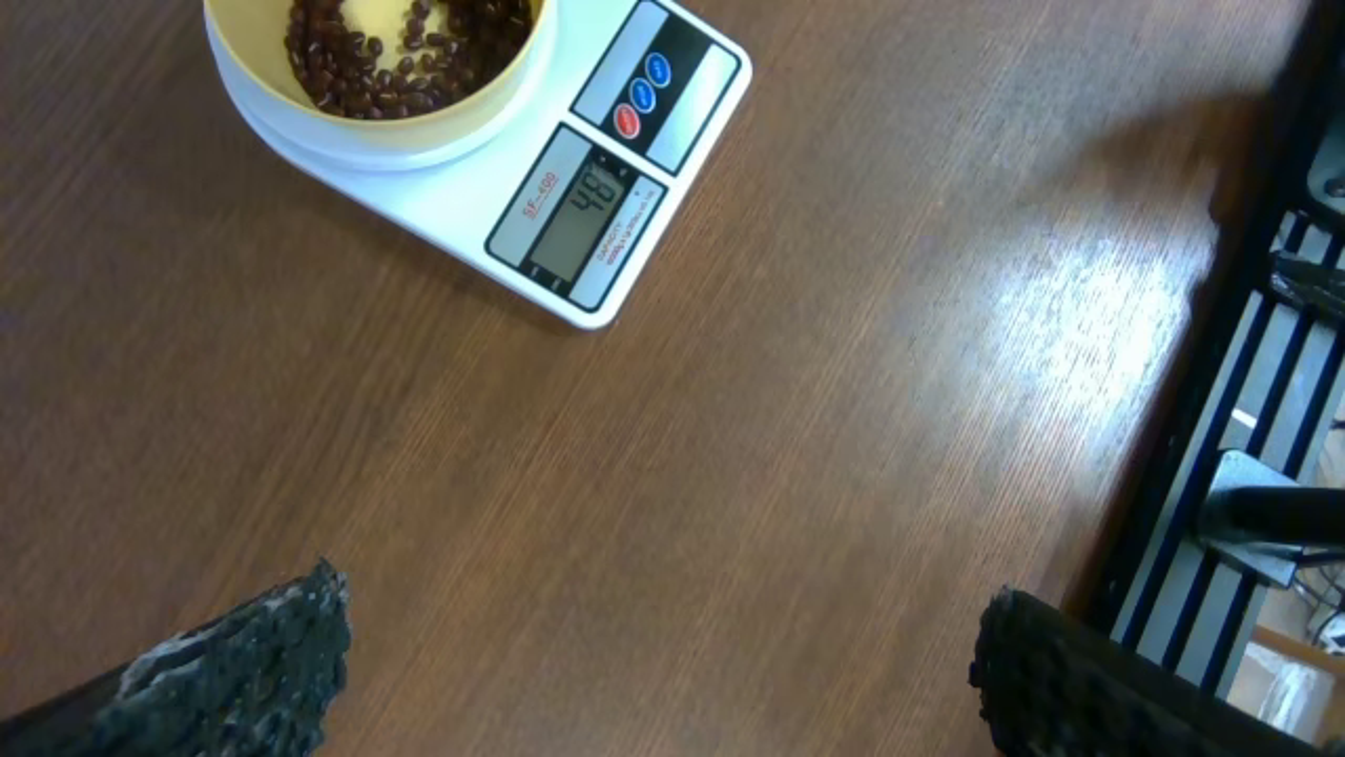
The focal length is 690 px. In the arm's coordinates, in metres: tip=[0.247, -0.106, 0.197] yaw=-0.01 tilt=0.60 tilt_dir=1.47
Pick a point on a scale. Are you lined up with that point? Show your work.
Scale: pixel (549, 209)
Where the gripper would land if lowered vertically: (642, 524)
Error right in the image ≈ -0.042 m
Error up in the image ≈ 0.136 m
Image right, in the arm's axes = (cos(yaw), sin(yaw)) = (cos(-0.01), sin(-0.01)) = (1.000, -0.010)
Image up, in the arm's axes = (-sin(yaw), cos(yaw)) = (0.010, 1.000)
Move = error right × image right + error up × image up = -0.042 × (1.000, -0.010) + 0.136 × (0.010, 1.000) = (-0.041, 0.136) m
Goal = tip + move = (0.247, -0.106) + (-0.041, 0.136) = (0.206, 0.030) m
Length of the move = √((-0.041)² + 0.136²) = 0.142 m
Lined up (within 0.02 m)? 0.142 ≥ 0.02, so no
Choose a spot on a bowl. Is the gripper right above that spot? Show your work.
Bowl: pixel (423, 139)
Where the gripper would land if lowered vertically: (642, 524)
Error right in the image ≈ -0.087 m
Error up in the image ≈ 0.148 m
Image right, in the arm's axes = (cos(yaw), sin(yaw)) = (cos(-0.01), sin(-0.01)) = (1.000, -0.010)
Image up, in the arm's axes = (-sin(yaw), cos(yaw)) = (0.010, 1.000)
Move = error right × image right + error up × image up = -0.087 × (1.000, -0.010) + 0.148 × (0.010, 1.000) = (-0.086, 0.149) m
Goal = tip + move = (0.247, -0.106) + (-0.086, 0.149) = (0.161, 0.043) m
Length of the move = √((-0.086)² + 0.149²) = 0.172 m
Lined up (within 0.02 m)? 0.172 ≥ 0.02, so no
